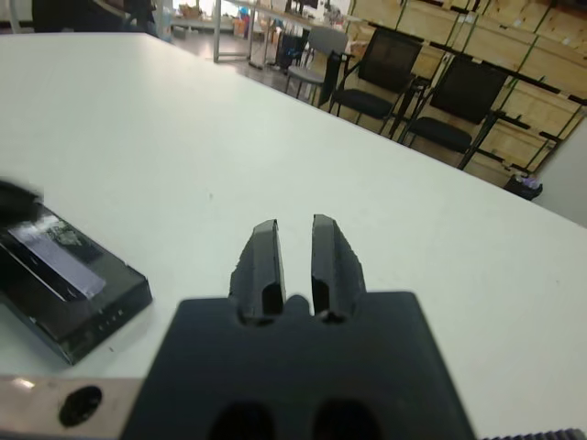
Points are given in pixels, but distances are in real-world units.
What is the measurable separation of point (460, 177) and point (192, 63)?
2.150 ft

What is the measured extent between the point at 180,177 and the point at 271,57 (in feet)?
14.076

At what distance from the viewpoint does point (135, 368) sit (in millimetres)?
154

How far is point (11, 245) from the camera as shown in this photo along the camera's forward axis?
164mm

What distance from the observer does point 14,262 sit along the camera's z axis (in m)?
0.157

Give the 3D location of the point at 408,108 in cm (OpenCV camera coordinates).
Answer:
(87.6, -105.1, 225.5)

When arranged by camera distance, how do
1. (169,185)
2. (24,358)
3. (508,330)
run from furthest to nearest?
1. (169,185)
2. (508,330)
3. (24,358)

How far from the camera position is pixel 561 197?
192.3cm

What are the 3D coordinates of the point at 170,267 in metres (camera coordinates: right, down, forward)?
(-0.103, 0.025, 0.210)

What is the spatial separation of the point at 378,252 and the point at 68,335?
25.1cm

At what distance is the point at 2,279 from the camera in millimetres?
148

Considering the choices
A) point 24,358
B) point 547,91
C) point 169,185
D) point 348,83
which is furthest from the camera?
point 348,83

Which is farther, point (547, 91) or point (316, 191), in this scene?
point (547, 91)

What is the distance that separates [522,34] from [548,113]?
582 millimetres

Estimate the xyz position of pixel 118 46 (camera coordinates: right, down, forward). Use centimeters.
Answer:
(-43.0, -44.2, 62.4)

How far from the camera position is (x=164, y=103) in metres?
0.439

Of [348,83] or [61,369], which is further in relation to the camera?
[348,83]

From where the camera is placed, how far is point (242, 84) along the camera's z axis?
0.624 m

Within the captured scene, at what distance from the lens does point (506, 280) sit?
30.2 centimetres

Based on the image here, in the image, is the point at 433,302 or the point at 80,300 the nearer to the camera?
the point at 80,300

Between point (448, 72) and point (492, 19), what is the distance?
42.0cm

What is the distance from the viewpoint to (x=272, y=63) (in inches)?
145.07

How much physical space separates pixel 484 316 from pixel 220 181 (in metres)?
0.305
